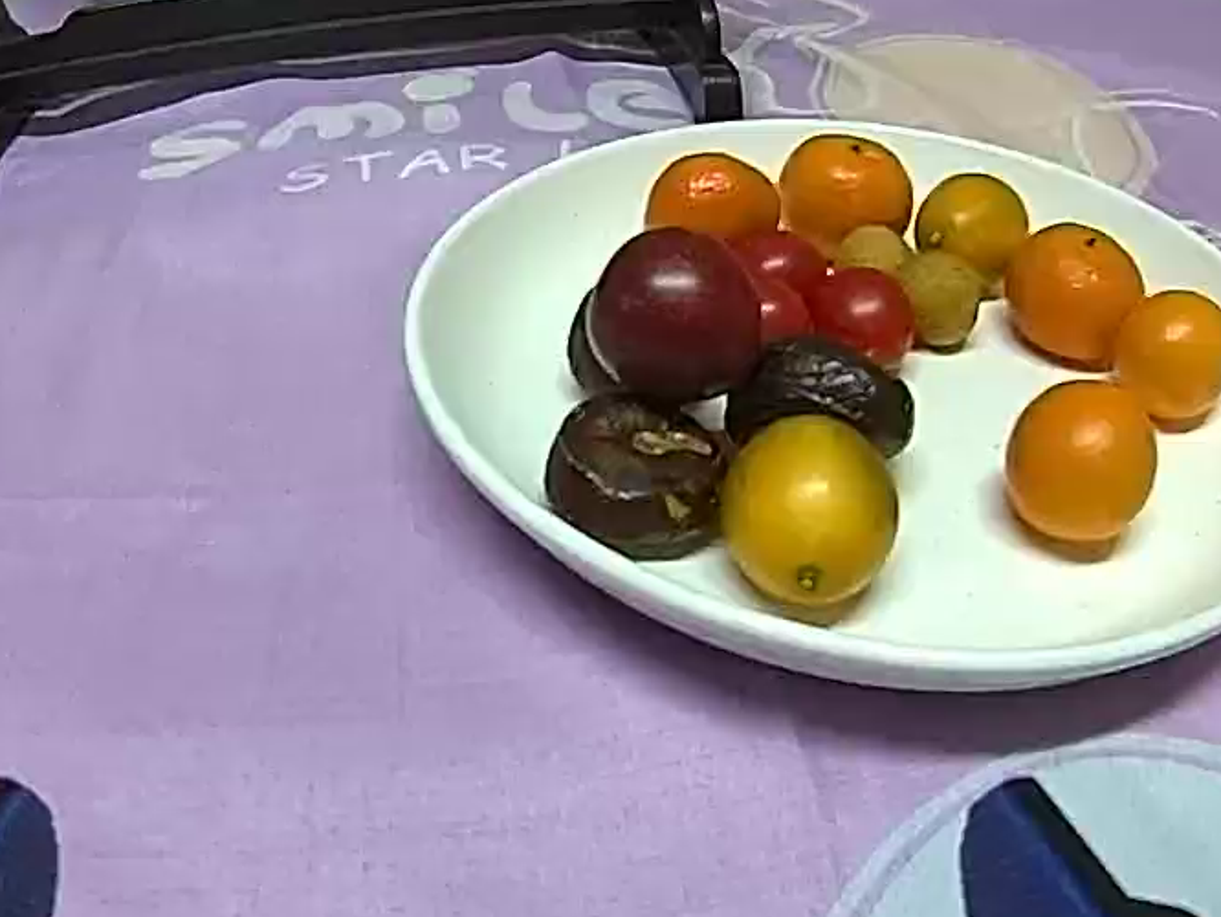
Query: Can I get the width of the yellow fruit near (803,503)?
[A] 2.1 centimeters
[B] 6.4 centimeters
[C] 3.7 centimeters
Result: [C]
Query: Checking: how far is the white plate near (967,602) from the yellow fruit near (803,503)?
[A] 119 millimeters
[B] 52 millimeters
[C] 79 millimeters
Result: [B]
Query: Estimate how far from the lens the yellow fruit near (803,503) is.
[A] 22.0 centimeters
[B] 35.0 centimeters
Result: [A]
